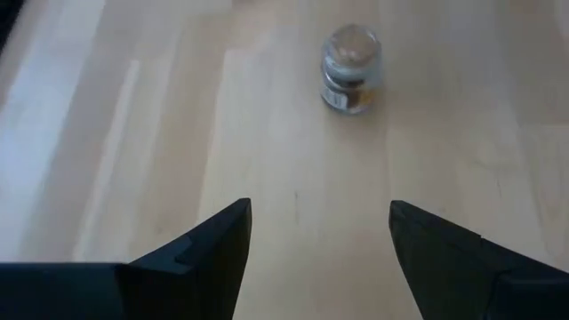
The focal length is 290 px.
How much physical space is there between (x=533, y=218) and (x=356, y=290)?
0.414ft

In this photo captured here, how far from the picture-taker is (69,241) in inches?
8.70

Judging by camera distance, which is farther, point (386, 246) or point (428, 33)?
point (428, 33)

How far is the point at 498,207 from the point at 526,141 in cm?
5.5

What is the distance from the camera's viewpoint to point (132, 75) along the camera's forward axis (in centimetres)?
26.8

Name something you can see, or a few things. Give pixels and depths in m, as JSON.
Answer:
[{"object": "jar", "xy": [349, 68], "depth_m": 0.184}]

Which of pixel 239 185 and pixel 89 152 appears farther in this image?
pixel 89 152

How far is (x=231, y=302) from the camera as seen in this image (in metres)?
0.083

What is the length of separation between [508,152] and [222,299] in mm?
220

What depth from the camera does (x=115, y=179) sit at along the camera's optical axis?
23.4cm

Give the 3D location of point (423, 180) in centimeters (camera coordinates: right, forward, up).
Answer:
(9.7, 20.4, -1.2)

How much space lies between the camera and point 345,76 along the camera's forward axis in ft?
0.623

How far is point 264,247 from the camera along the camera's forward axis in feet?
0.663

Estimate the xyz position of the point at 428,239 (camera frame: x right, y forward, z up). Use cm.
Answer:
(3.9, 7.9, -2.1)

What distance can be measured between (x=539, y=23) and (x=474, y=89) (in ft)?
0.275

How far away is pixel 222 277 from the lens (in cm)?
7.5

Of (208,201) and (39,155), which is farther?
(39,155)

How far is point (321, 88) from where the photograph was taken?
0.238 m
